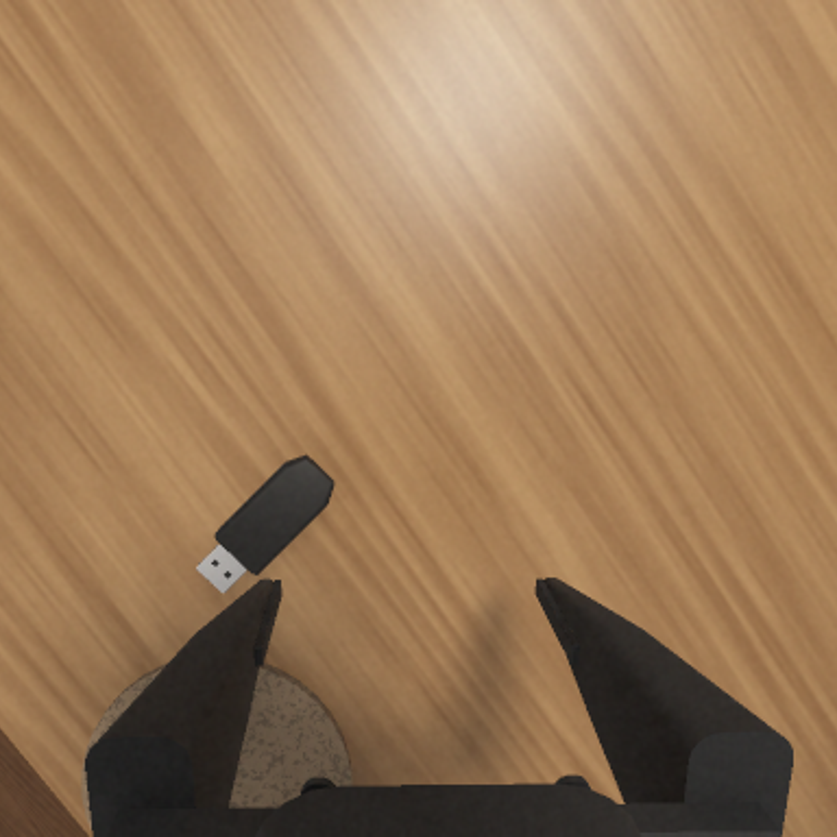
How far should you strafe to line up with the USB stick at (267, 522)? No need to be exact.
It's 42 mm to the left.
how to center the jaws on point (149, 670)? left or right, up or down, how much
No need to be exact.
Move 83 mm to the left and 47 mm down.
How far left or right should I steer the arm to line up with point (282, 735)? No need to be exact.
For point (282, 735): 39 mm to the left.
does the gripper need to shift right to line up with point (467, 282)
Yes
